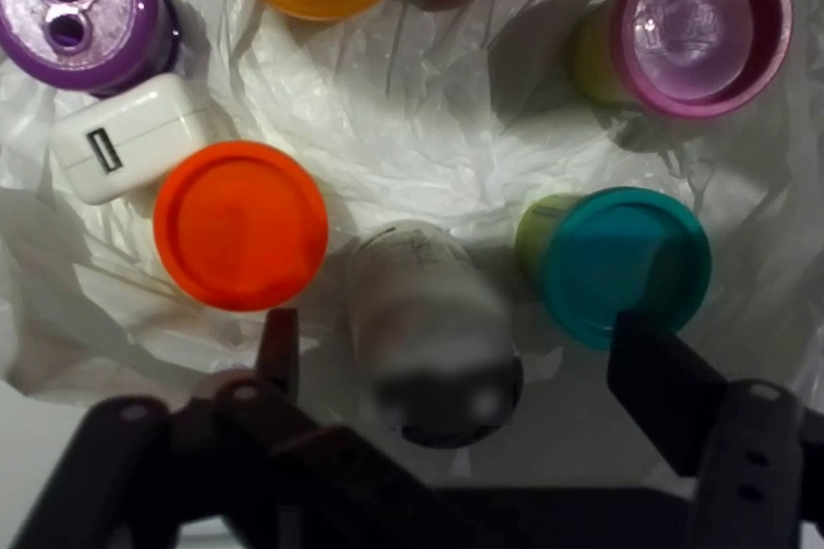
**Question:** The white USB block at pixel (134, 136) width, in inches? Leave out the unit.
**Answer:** 1.1

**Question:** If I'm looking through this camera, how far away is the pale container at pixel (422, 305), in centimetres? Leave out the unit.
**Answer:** 17.0

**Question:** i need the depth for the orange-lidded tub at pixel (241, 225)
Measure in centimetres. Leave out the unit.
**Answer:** 19.4

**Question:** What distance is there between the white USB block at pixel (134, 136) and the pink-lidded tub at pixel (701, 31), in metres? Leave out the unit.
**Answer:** 0.169

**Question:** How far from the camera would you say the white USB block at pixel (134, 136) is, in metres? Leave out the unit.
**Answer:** 0.193

